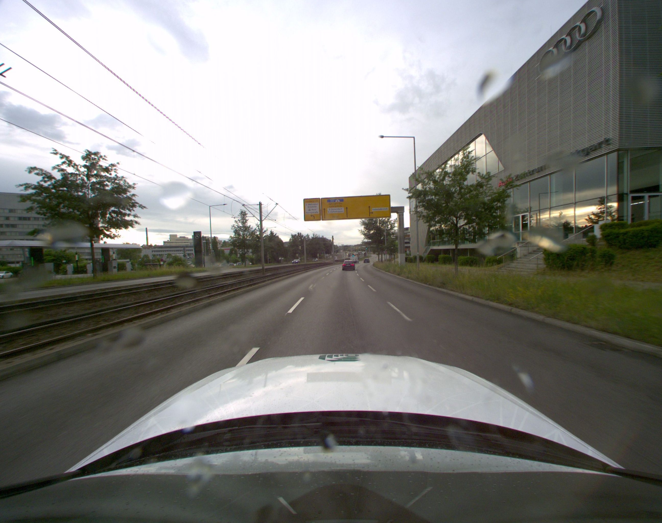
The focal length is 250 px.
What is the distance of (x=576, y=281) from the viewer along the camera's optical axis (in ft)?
25.0

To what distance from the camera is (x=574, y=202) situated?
21.9 metres

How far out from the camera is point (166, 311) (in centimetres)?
793

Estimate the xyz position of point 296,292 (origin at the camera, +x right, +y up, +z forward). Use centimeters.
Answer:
(-191, -154, 1198)

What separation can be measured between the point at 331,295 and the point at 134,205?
24.9m

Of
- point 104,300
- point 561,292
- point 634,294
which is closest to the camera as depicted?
point 634,294

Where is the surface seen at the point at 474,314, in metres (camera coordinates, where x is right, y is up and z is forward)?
(3.83, -1.49, 6.85)

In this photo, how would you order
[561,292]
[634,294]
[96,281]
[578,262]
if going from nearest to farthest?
1. [634,294]
2. [561,292]
3. [578,262]
4. [96,281]

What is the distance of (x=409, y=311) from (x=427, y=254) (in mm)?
37743

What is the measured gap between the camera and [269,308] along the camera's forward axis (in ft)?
26.0

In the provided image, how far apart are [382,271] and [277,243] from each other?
54.3m

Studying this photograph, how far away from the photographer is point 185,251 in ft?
148

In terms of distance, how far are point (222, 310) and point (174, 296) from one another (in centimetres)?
476

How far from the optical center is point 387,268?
29.7 meters

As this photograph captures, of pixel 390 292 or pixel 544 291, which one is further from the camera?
pixel 390 292

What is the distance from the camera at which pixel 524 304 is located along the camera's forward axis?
23.5 feet

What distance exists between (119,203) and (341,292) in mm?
22880

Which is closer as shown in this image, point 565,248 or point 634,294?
point 634,294

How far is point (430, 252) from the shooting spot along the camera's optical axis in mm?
46167

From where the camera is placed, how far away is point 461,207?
1233 cm

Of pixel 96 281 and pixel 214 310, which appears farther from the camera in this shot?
pixel 96 281

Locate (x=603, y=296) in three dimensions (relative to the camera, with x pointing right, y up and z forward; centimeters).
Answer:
(642, -86, 595)

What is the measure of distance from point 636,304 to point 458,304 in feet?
13.0
